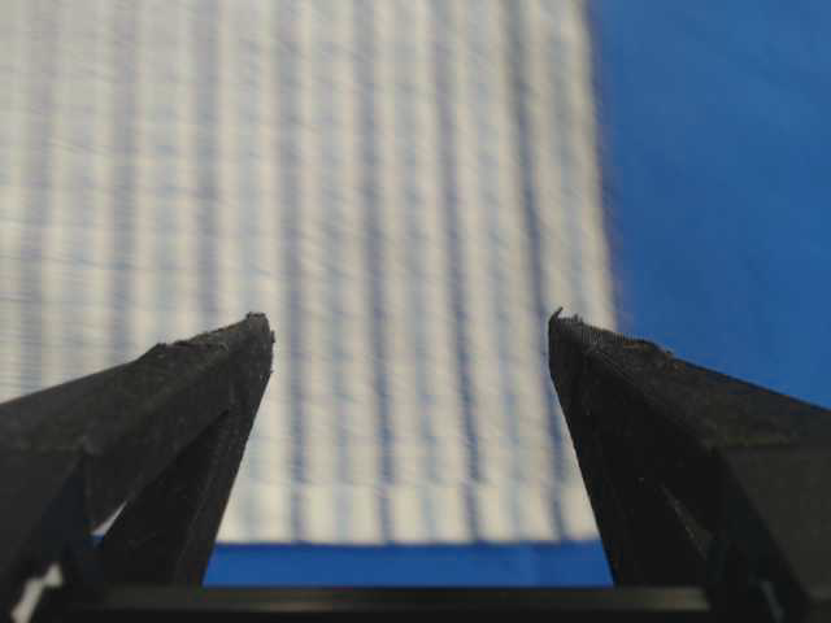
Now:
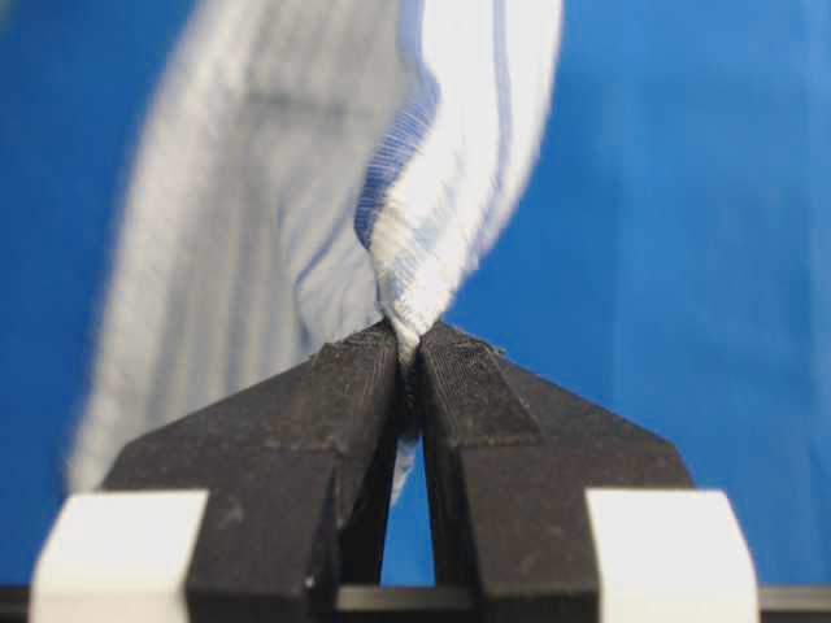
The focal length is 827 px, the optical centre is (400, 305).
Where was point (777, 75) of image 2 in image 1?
out of view
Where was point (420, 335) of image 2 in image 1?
moved
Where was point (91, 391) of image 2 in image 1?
out of view
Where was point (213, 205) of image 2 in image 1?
out of view
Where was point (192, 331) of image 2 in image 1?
out of view
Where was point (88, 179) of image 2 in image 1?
out of view
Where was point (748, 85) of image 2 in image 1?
out of view
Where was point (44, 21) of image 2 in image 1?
out of view
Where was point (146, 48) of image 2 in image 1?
out of view
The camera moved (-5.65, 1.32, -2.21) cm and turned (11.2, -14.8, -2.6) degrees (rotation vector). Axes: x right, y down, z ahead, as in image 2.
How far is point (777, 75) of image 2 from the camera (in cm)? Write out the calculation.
Match in image 1: out of view, so can't triangulate
Depth ≈ 31.9 cm
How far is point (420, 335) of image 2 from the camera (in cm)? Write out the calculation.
Match in image 1: it moved, so can't triangulate
Depth ≈ 13.3 cm
